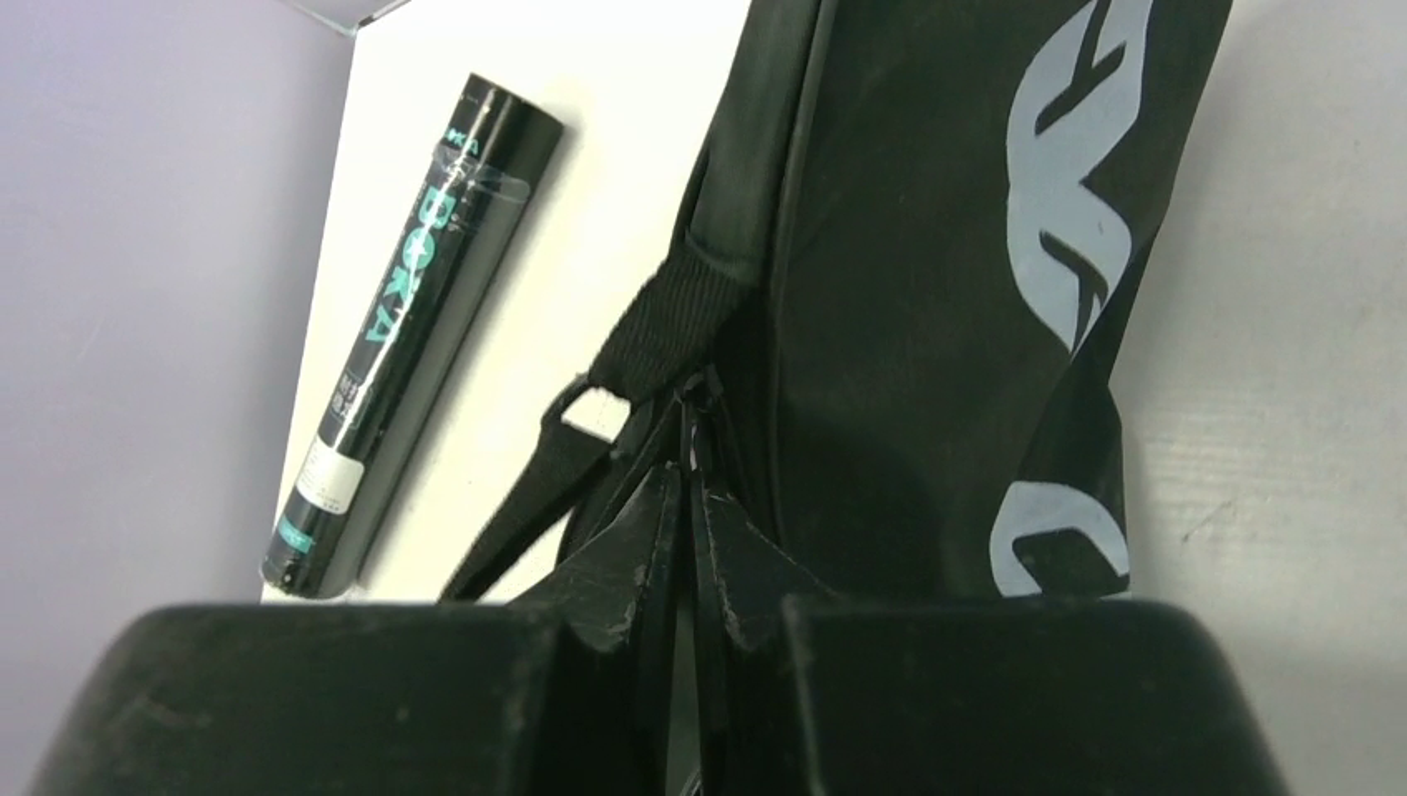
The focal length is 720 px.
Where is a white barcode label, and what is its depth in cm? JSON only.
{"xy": [329, 480], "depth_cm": 50.5}
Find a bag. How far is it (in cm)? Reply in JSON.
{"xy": [886, 299], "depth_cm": 16.7}
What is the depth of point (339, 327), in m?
0.64
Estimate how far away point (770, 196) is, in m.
0.13
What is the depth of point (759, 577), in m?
0.09
